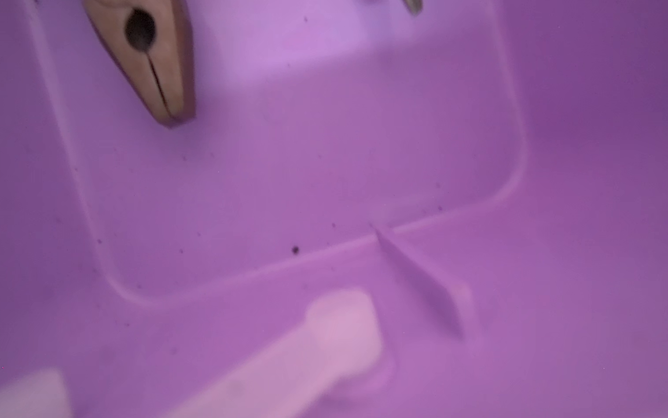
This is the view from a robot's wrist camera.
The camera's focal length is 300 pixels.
pixel [169, 23] depth: 7.4 cm.
pixel [431, 195] depth from viewpoint: 9.5 cm.
viewer distance to pixel [530, 127]: 9.1 cm.
pixel [409, 84] depth: 9.2 cm.
viewer distance to pixel [542, 94]: 8.4 cm.
Euclidean pixel [169, 23]–pixel [148, 268]: 7.0 cm.
depth to pixel [514, 209]: 8.3 cm.
